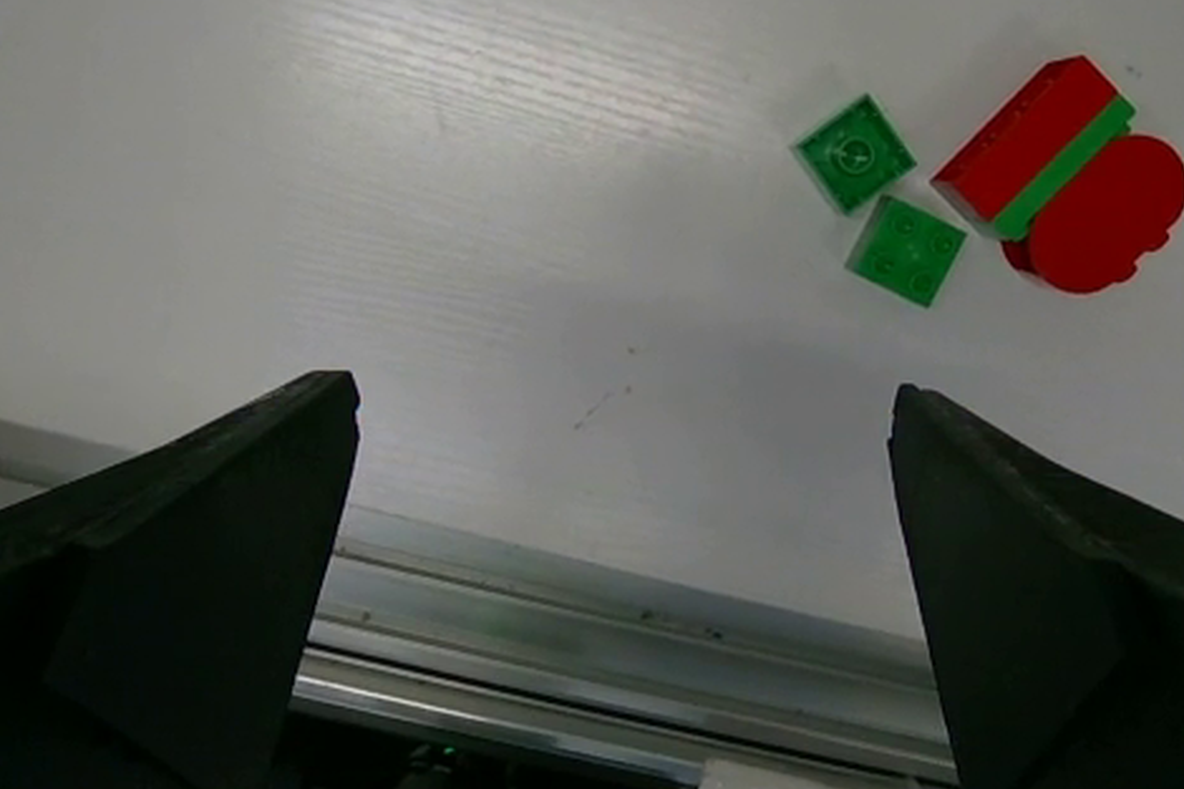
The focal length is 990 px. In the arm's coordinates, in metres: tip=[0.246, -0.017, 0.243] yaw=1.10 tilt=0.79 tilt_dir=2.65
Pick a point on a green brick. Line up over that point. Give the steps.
Green brick: at (905, 250)
Where the gripper would land: (633, 277)
Offset right in the image ~ 0.101 m
Offset up in the image ~ 0.011 m
Image right, in the arm's axes = (cos(yaw), sin(yaw)) = (cos(1.10), sin(1.10)) = (0.454, 0.891)
Image up, in the arm's axes = (-sin(yaw), cos(yaw)) = (-0.891, 0.454)
Move = offset right * image right + offset up * image up = 0.101 * (0.454, 0.891) + 0.011 * (-0.891, 0.454) = (0.036, 0.095) m
Goal = tip + move = (0.246, -0.017) + (0.036, 0.095) = (0.282, 0.078) m
Length of the move = sqrt(0.036**2 + 0.095**2) = 0.102 m
Lined up to begin with (within 0.02 m)? 0.102 >= 0.02, so no
